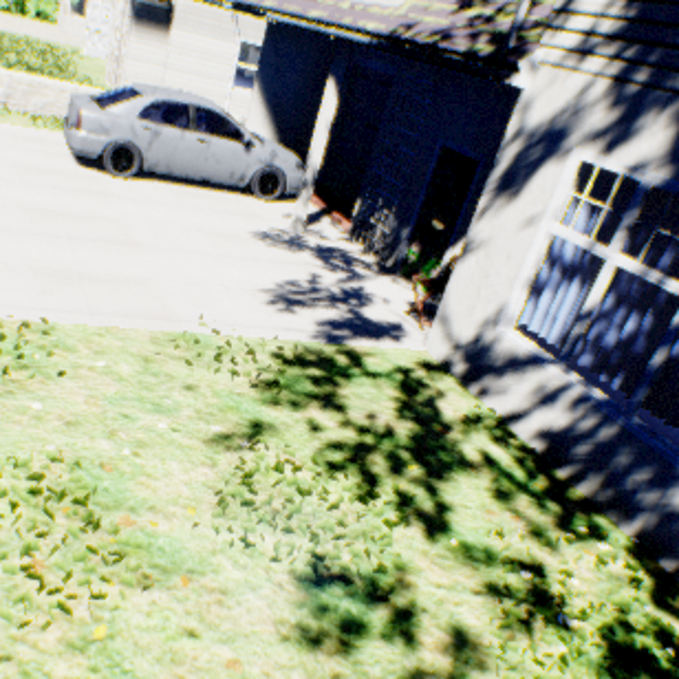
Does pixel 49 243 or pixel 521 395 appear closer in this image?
pixel 521 395

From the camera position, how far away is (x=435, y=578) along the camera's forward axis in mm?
5232

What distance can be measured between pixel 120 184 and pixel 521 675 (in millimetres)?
11063

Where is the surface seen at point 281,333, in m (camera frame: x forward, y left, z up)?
(8.57, 0.76, 0.05)

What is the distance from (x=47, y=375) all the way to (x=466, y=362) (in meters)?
4.91

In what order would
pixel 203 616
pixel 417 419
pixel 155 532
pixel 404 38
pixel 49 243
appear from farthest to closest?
pixel 404 38 > pixel 49 243 > pixel 417 419 > pixel 155 532 > pixel 203 616

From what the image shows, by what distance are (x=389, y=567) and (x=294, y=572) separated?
2.52ft

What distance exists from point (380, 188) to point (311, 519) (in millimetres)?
8815

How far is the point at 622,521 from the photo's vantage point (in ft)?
22.0

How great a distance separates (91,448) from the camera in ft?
17.6

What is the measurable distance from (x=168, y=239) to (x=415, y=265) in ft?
13.5

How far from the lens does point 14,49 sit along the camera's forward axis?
89.0 ft

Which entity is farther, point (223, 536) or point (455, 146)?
point (455, 146)

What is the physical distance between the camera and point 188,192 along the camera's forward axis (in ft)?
44.9

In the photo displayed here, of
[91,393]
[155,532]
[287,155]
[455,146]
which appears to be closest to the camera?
[155,532]

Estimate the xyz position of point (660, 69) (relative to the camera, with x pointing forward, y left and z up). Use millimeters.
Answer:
(6883, -2765, 2359)

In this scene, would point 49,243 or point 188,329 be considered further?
point 49,243

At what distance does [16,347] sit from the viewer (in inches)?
252

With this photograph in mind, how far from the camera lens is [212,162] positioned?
13854 mm

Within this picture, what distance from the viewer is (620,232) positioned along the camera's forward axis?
7057 millimetres

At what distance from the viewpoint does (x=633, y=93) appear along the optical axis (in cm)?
710

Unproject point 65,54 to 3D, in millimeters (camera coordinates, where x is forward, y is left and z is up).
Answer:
(29069, 11612, 11871)

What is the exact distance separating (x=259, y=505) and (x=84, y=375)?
2233 mm
